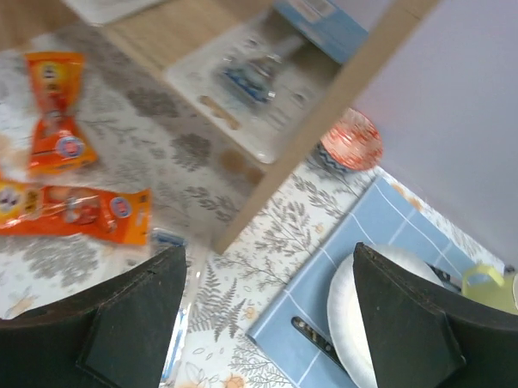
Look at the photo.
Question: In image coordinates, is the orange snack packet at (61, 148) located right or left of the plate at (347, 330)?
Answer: Left

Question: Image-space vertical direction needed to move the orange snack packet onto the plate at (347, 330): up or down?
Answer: Down

